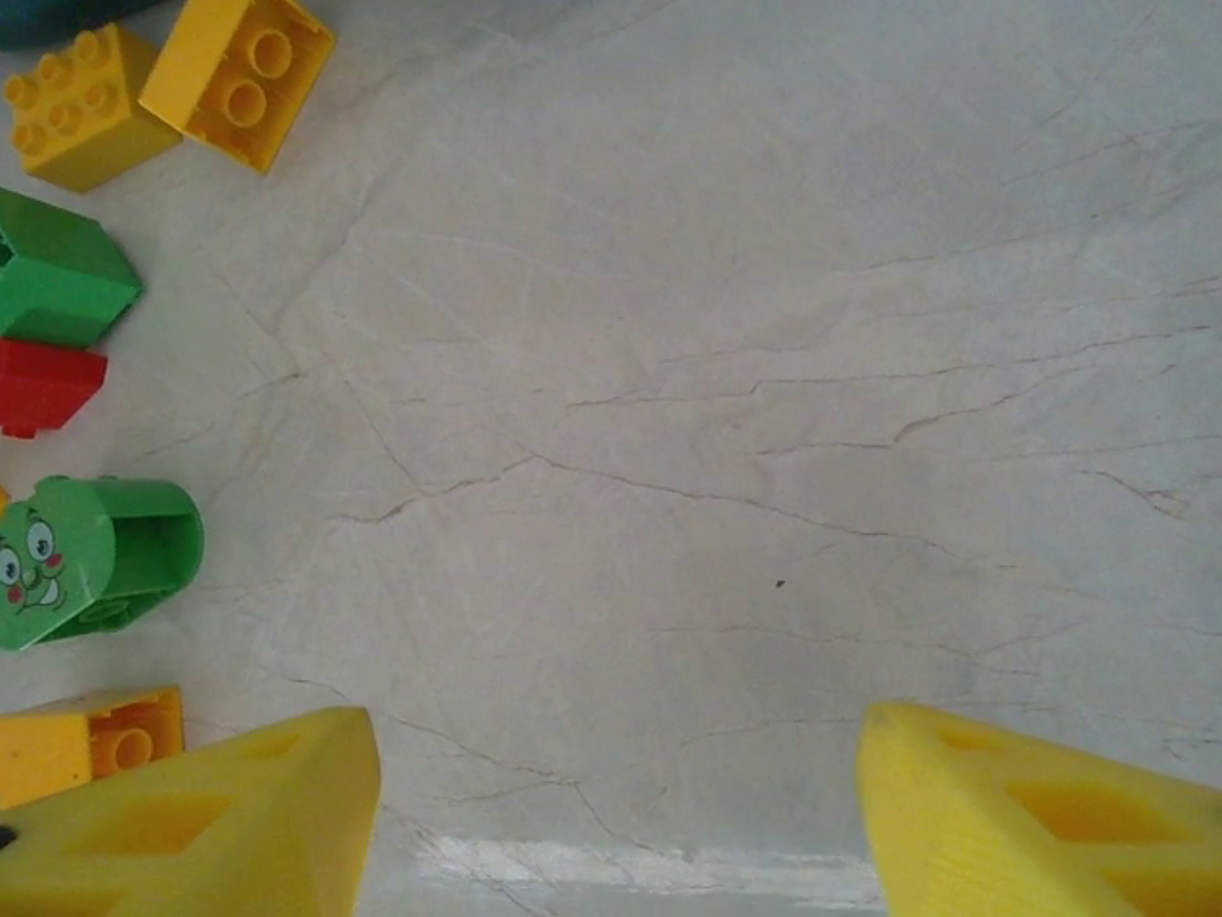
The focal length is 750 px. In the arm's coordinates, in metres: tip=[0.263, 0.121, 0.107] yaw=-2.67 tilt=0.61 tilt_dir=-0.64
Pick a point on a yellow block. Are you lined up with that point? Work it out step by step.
Yellow block: pixel (83, 128)
Spot straight below the gripper: (728, 633)
Gap right in the picture ≈ -0.192 m
Gap up in the picture ≈ 0.152 m
Picture right, in the arm's axes = (cos(yaw), sin(yaw)) = (cos(-2.67), sin(-2.67)) = (-0.891, -0.454)
Picture up, in the arm's axes = (-sin(yaw), cos(yaw)) = (0.454, -0.891)
Move = gap right × picture right + gap up × picture up = -0.192 × (-0.891, -0.454) + 0.152 × (0.454, -0.891) = (0.240, -0.048) m
Target = tip + move = (0.263, 0.121) + (0.240, -0.048) = (0.503, 0.073) m
Distance to move = √(0.240² + (-0.048)²) = 0.245 m
Lined up (within 0.02 m)? 0.245 ≥ 0.02, so no
